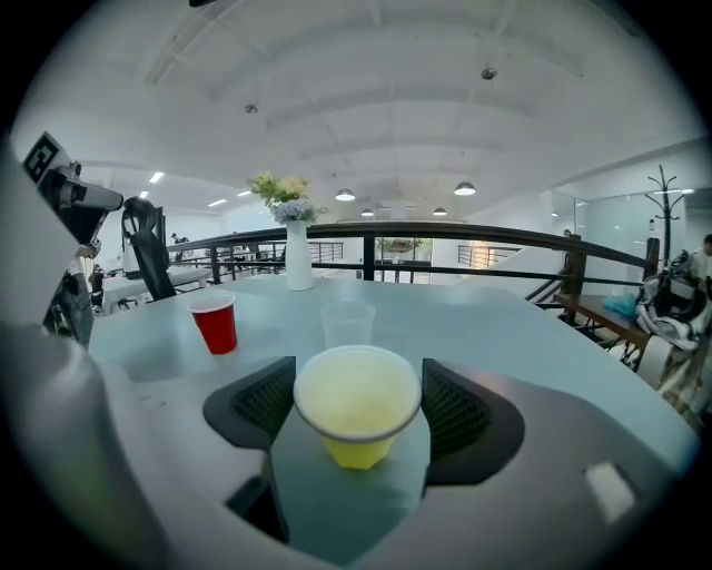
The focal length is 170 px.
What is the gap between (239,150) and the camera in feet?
9.113

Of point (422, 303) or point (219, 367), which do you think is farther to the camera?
point (422, 303)

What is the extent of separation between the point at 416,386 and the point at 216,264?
5.714ft

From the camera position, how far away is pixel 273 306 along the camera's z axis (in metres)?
0.422

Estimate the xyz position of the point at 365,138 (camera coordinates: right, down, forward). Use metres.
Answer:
(0.218, -3.463, 3.499)

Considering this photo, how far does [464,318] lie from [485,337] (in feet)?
0.286

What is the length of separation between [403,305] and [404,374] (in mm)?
372

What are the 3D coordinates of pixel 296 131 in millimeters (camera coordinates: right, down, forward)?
(-1411, -3408, 3088)

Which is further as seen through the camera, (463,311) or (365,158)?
(365,158)

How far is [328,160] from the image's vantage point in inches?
172.47

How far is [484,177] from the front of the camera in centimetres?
383.6

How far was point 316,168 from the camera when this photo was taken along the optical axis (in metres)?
4.737

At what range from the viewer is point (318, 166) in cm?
462.2

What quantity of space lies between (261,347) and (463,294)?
60.7 centimetres

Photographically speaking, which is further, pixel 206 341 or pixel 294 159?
pixel 294 159

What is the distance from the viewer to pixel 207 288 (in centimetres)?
56.4

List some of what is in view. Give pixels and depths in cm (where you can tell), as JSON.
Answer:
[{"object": "clear cup", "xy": [347, 326]}, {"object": "dark railing", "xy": [468, 234], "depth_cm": 73.6}, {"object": "white vase", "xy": [295, 251], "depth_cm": 55.3}, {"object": "red cup", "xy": [215, 324], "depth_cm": 20.2}]

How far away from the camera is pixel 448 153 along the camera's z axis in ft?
11.676
